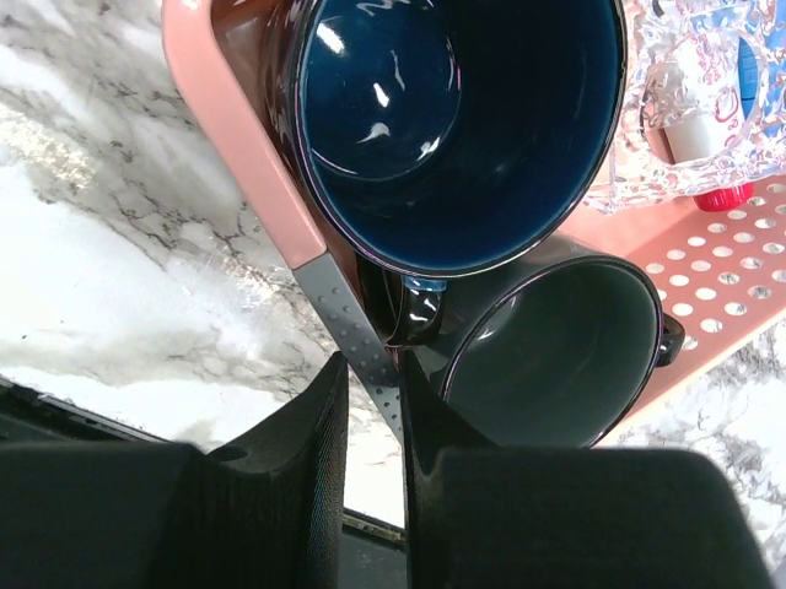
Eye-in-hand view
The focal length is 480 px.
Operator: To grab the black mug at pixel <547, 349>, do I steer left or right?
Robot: right
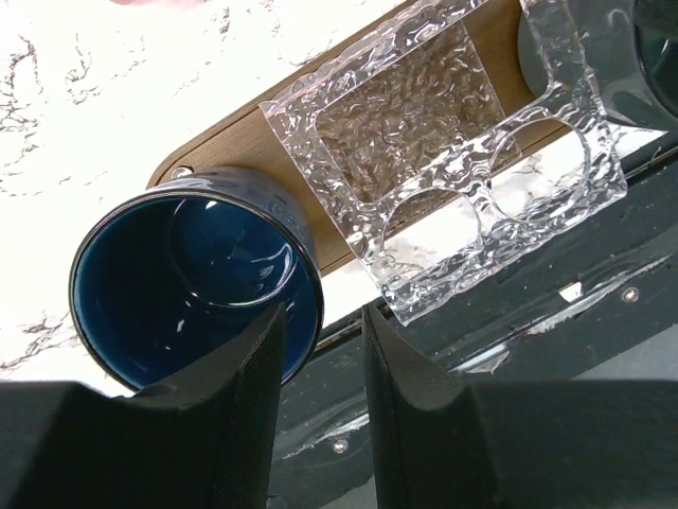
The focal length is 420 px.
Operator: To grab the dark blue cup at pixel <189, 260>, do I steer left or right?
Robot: left
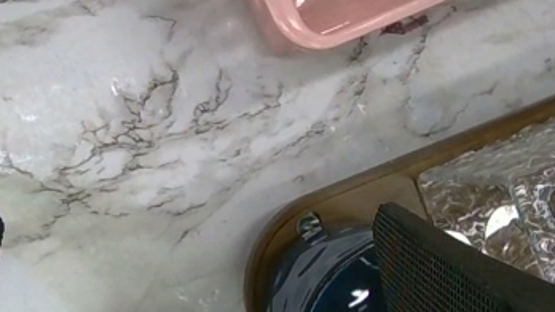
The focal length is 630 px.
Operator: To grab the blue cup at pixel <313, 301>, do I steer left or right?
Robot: right
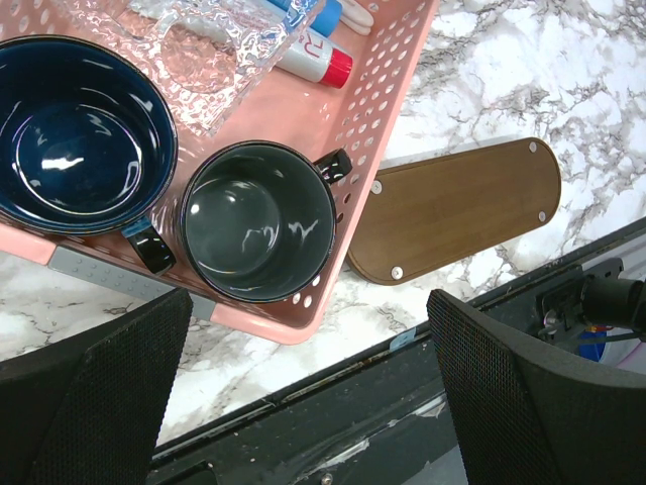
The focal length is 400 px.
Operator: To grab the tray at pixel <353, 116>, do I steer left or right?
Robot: right
